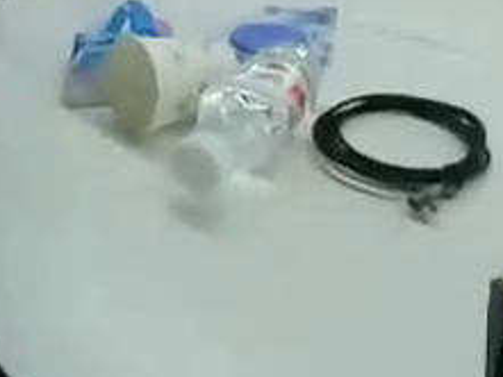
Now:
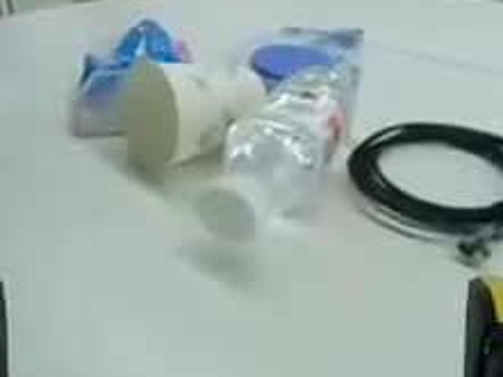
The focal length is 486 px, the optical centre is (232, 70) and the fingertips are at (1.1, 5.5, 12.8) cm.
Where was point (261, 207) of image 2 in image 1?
[228, 167]
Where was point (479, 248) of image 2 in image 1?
[427, 204]
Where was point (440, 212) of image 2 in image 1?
[395, 172]
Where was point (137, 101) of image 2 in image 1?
[121, 73]
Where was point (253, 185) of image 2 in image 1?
[222, 147]
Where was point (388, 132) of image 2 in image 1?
[352, 102]
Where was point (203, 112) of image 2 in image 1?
[181, 83]
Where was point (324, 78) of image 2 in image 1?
[292, 52]
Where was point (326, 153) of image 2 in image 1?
[291, 119]
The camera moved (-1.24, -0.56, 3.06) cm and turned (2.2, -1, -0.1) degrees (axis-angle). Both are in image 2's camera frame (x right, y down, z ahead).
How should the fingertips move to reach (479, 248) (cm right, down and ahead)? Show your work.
Match in image 1: (427, 204)
Lens distortion: too large to triangulate
Estimated depth ≈ 21.9 cm
Right of the camera ≈ 13.0 cm
Down from the camera ≈ 9.4 cm
Offset = (right, down, depth) - fingertips = (13.0, 9.4, 21.9) - (1.1, 5.5, 12.8) = (11.9, 3.9, 9.1) cm
Between the fingers? no
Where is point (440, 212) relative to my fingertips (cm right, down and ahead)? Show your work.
Match in image 1: (395, 172)
Lens distortion: too large to triangulate
Estimated depth ≈ 24.9 cm
Right of the camera ≈ 11.8 cm
Down from the camera ≈ 8.0 cm
Offset = (right, down, depth) - fingertips = (11.8, 8.0, 24.9) - (1.1, 5.5, 12.8) = (10.7, 2.5, 12.1) cm
Between the fingers? no
